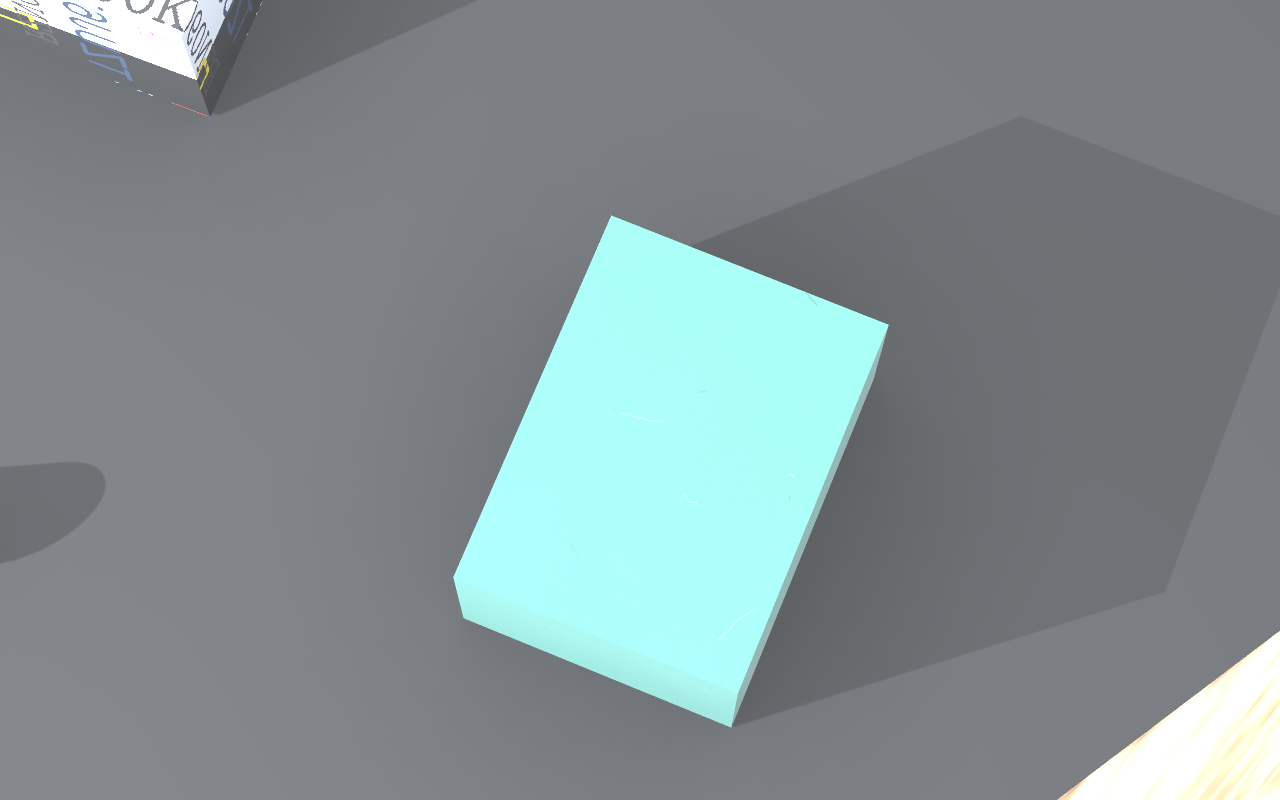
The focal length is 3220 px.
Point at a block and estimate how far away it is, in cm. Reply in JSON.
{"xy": [669, 470], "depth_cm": 51.1}
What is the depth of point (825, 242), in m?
0.556
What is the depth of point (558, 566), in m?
0.507
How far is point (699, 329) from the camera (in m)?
0.517
